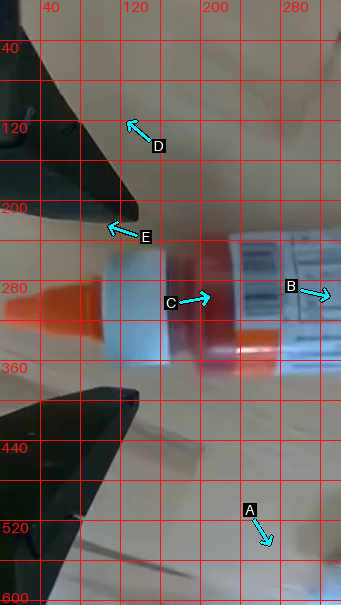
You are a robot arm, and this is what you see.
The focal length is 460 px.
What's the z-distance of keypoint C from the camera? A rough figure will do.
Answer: 10 cm
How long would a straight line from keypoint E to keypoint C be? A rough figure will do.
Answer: 4 cm
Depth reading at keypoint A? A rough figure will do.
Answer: 15 cm
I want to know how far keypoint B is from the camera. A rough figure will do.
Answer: 10 cm
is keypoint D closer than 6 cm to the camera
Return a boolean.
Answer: false
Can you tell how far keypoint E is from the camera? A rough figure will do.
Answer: 13 cm
